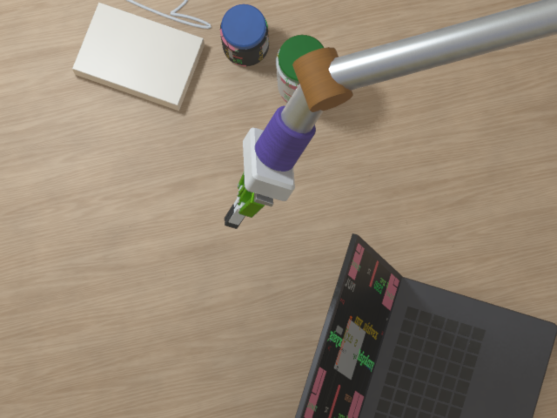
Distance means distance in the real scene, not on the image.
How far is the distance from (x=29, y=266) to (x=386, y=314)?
0.50 metres

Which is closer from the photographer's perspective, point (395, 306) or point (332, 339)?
point (332, 339)

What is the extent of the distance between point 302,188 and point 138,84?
272 mm

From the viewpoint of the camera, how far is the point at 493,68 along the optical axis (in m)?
2.56

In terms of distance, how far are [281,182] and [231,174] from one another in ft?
1.27

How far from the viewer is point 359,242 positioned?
91.36 inches

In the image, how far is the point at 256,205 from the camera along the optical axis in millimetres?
2193

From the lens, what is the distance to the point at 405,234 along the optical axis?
2.52 meters

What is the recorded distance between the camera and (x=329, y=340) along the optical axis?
2.29 meters

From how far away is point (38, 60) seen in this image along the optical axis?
2579 mm

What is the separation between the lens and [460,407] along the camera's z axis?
2455mm

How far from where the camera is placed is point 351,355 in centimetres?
237.6

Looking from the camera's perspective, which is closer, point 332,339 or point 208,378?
point 332,339

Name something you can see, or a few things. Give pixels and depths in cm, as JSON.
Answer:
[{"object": "jar", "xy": [244, 35], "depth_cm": 248.3}]

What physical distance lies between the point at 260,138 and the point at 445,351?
0.48 m

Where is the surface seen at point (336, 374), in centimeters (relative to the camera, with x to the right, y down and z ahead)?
(7.5, 21.5, 234.1)

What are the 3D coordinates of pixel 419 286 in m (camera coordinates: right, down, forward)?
(0.195, 0.107, 2.490)
